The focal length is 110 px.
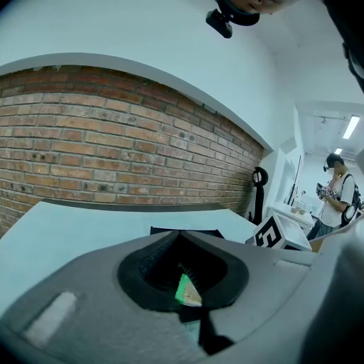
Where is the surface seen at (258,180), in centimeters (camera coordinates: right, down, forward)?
(74.5, -1.4, 91.9)

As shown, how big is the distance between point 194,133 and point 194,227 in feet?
1.73

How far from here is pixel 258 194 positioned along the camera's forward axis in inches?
31.48

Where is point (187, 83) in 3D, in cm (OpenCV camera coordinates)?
(3.3, -46.0, 39.0)

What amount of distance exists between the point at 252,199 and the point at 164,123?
1.32m

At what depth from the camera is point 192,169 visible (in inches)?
27.04

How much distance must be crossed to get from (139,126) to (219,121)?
0.55m

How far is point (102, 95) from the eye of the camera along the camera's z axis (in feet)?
1.11

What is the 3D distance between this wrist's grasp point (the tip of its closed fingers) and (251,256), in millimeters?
71

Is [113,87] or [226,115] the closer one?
[113,87]

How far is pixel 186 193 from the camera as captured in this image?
71.3 cm

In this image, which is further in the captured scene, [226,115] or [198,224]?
[226,115]

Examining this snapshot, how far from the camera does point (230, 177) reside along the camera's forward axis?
0.90 metres

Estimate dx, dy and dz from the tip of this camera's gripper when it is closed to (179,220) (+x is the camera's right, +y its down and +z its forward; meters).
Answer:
(-0.014, 0.142, 0.406)

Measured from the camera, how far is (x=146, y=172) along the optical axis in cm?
54.6

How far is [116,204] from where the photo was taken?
0.51m

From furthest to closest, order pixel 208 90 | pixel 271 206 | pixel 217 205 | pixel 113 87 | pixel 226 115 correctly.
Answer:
pixel 271 206
pixel 217 205
pixel 226 115
pixel 208 90
pixel 113 87

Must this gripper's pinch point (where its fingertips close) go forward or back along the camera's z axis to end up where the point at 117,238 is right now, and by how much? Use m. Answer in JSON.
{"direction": "forward", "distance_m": 0.192}

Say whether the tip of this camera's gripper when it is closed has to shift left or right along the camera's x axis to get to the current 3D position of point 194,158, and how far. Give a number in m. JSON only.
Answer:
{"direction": "right", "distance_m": 0.077}

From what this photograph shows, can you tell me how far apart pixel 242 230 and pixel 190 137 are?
611 mm

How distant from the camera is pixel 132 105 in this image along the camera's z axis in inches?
16.53

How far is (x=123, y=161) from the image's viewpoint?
1.565 feet

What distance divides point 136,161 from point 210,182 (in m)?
0.53

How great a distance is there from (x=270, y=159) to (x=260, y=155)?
5.37 inches

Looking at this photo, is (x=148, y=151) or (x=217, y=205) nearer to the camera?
(x=148, y=151)

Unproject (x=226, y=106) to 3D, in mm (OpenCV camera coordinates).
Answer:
(264, -440, 526)

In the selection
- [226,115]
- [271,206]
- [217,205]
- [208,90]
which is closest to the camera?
[208,90]
